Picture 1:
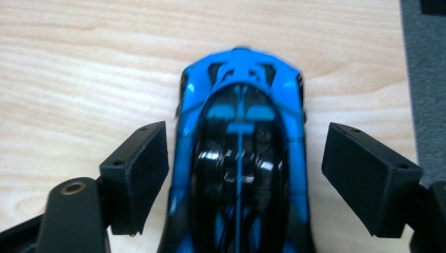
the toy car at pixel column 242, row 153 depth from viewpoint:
7.8 centimeters
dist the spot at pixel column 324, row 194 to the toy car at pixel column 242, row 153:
7.1 centimeters
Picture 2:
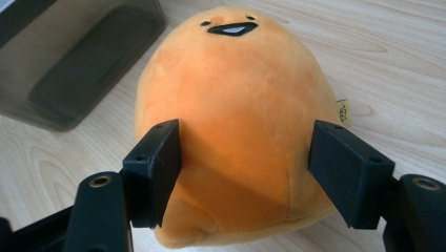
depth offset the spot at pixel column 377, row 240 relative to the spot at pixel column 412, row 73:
-4.2 centimeters
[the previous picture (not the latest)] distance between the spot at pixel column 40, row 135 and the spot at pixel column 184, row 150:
11.8 centimeters
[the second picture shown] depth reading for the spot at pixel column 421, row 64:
19.0 centimeters
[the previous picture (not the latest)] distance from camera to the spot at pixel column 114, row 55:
16.5 centimeters
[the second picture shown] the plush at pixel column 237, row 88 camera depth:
10.0 centimeters
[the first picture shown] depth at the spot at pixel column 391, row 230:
6.7 centimeters
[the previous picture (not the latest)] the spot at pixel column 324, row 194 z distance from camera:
12.2 centimeters
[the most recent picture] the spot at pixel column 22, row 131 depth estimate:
28.1 centimeters
